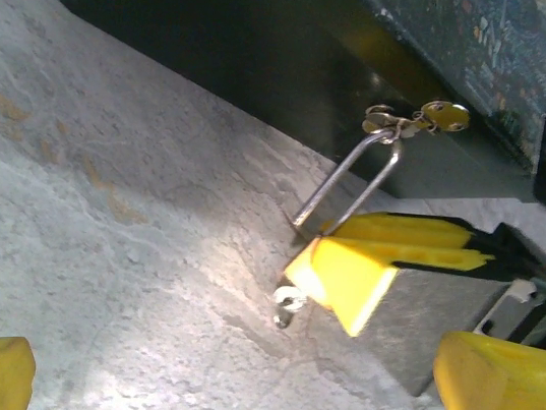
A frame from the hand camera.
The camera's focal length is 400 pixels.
What distance lies between the metal hasp at pixel (384,135) and the tips of the gripper? Use metres.
Roughly 0.109m.
